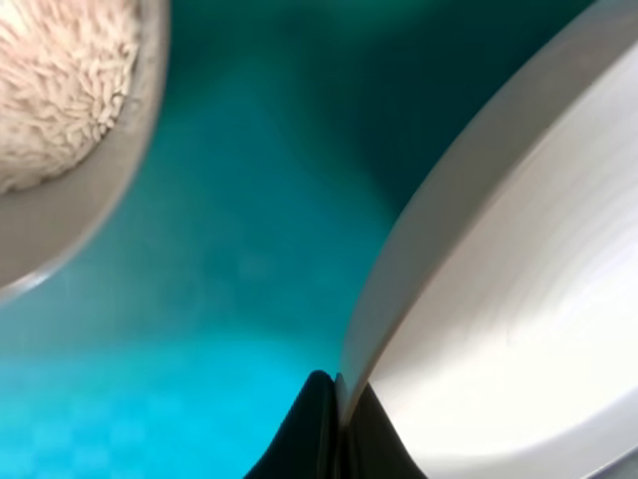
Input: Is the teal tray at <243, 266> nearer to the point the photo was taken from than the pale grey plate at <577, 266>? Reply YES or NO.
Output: NO
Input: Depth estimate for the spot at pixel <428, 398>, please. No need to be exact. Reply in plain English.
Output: Its depth is about 11 cm.
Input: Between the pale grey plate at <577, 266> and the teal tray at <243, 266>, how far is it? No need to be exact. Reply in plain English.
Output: About 9 cm, straight-line.
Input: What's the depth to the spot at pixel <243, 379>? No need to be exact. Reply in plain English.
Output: Roughly 16 cm.
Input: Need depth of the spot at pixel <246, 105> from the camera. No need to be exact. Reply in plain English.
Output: That's 12 cm.
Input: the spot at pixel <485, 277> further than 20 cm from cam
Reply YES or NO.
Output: NO
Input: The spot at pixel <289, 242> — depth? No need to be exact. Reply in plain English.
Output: Estimated at 14 cm.
